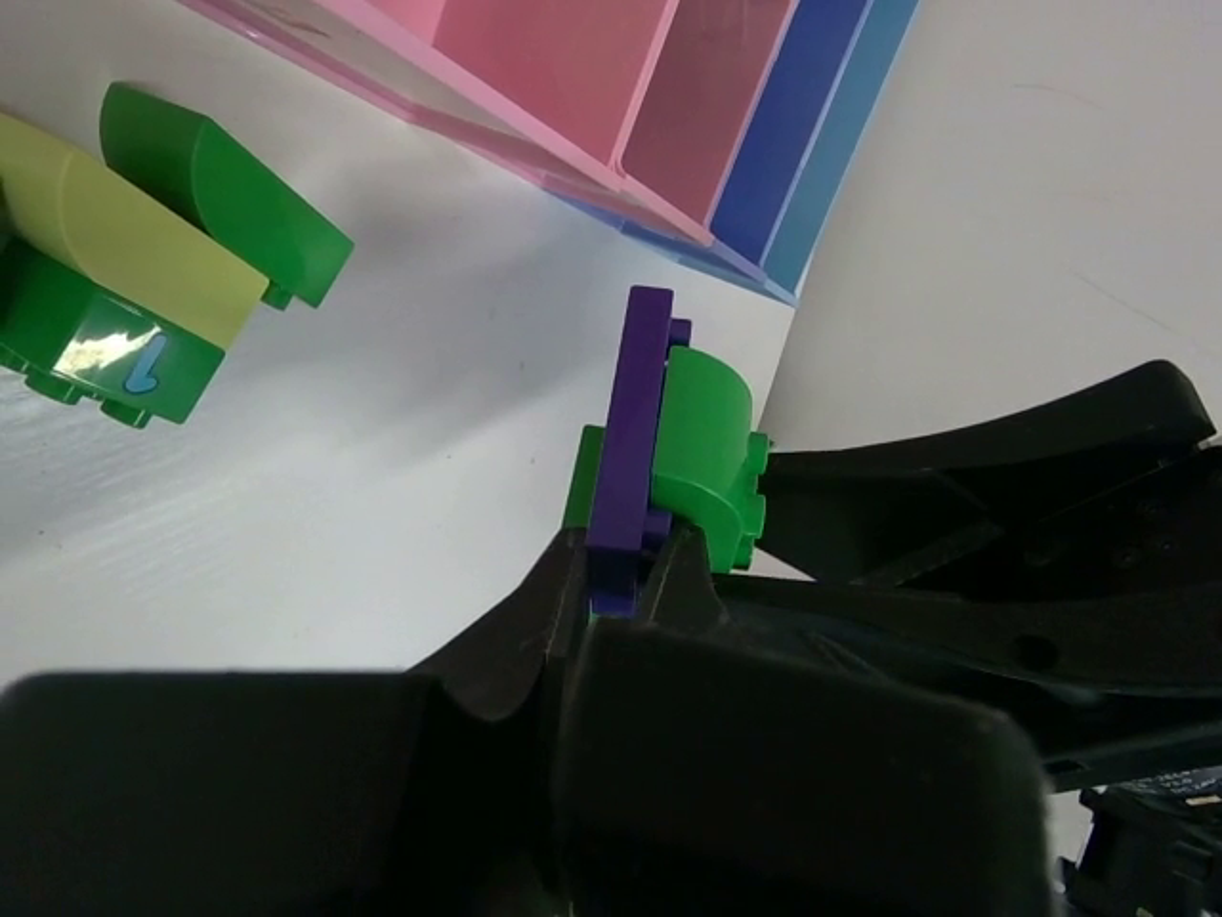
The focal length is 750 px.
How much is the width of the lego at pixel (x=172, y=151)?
Looks like 1.9 cm.

